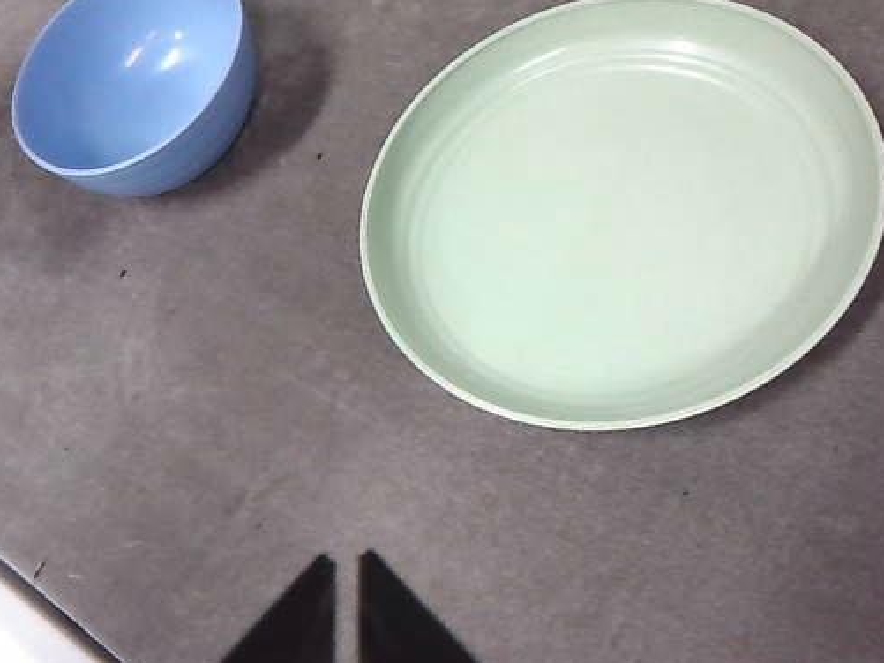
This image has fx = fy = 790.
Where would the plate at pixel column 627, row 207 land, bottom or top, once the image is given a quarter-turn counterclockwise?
top
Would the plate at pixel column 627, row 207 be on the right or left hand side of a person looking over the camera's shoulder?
right
